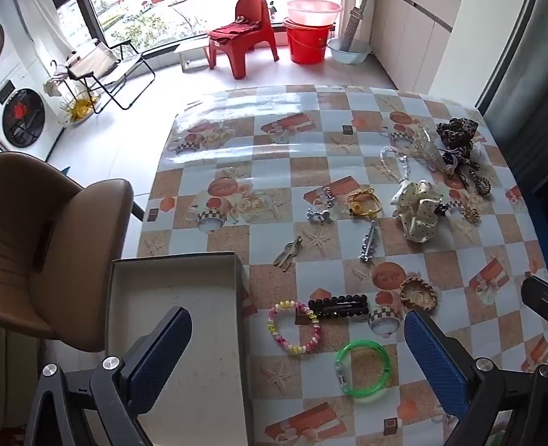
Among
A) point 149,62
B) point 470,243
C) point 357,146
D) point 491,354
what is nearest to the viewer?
point 491,354

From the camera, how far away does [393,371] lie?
272mm

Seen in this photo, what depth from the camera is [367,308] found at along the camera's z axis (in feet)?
1.04

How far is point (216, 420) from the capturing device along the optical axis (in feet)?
0.85

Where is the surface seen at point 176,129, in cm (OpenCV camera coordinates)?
(-21.9, -20.9, 51.2)

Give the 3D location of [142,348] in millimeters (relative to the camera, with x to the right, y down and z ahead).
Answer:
(-51, 46, 79)

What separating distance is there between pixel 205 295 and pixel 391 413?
12.23 inches

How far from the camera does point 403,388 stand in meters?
0.26

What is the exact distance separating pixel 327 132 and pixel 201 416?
20.47 inches

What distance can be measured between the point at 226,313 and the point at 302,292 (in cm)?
10.9

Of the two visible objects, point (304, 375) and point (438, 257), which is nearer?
point (304, 375)

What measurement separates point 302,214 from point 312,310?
0.483 ft

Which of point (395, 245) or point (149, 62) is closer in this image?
point (395, 245)

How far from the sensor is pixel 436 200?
1.089 feet

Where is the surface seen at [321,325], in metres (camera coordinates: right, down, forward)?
(0.061, 0.135, 0.314)

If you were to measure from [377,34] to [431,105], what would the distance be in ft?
4.52

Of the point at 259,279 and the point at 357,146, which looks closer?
the point at 259,279

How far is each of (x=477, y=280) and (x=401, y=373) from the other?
0.659 feet

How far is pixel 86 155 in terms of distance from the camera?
1.41 meters

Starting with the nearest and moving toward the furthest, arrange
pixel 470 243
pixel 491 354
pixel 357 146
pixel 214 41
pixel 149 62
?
1. pixel 491 354
2. pixel 470 243
3. pixel 357 146
4. pixel 214 41
5. pixel 149 62

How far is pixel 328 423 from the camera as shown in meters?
0.25

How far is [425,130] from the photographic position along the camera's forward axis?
0.43m

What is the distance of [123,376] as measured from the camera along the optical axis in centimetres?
6.3
